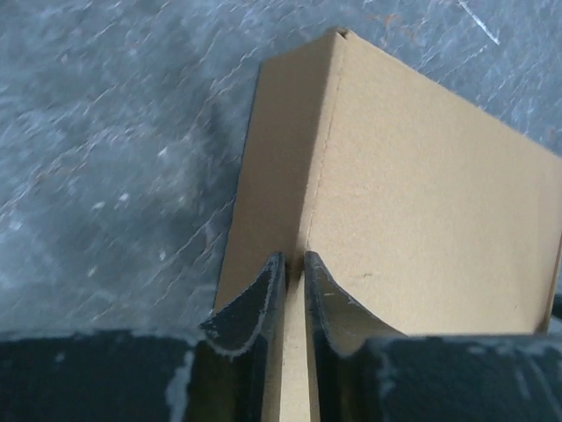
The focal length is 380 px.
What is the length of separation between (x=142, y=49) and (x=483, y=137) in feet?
0.583

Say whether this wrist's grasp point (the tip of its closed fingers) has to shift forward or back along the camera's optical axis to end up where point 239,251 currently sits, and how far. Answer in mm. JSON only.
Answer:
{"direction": "forward", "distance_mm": 38}

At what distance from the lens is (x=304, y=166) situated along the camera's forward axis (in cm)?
15.0

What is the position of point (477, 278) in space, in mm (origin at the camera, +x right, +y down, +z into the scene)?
(119, 41, 223)

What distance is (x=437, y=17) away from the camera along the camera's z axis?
0.867 ft

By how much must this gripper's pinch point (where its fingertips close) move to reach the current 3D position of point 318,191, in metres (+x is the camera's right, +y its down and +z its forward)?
(0.009, -0.027, 0.000)

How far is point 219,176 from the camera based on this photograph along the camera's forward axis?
192 millimetres

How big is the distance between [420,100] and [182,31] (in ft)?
0.369

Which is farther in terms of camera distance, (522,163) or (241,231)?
(522,163)

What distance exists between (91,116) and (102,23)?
0.038 metres

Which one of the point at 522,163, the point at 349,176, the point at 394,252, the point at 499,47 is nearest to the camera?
the point at 349,176

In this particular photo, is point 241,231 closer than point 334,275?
No

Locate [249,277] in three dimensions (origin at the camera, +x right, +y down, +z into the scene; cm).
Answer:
(-1.4, 3.0, 17.5)

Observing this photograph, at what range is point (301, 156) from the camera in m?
0.152

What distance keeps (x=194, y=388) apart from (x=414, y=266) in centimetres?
16.7

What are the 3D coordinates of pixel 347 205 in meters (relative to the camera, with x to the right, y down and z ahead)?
(0.028, -0.002, 0.158)

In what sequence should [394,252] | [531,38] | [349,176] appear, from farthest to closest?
[531,38], [394,252], [349,176]

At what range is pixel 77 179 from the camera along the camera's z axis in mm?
159

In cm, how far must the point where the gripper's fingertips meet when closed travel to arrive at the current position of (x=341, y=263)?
2.4

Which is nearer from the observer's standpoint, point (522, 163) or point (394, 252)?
point (394, 252)

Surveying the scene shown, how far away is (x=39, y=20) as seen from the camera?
146 millimetres

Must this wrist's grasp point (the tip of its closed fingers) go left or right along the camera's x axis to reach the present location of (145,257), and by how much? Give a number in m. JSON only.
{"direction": "left", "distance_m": 0.068}

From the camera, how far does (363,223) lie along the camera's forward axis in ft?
0.538

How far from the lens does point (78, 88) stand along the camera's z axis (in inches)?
6.12

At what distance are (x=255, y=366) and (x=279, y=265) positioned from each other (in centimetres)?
6.9

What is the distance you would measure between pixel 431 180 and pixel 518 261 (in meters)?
0.123

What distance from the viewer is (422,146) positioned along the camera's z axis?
0.572 feet
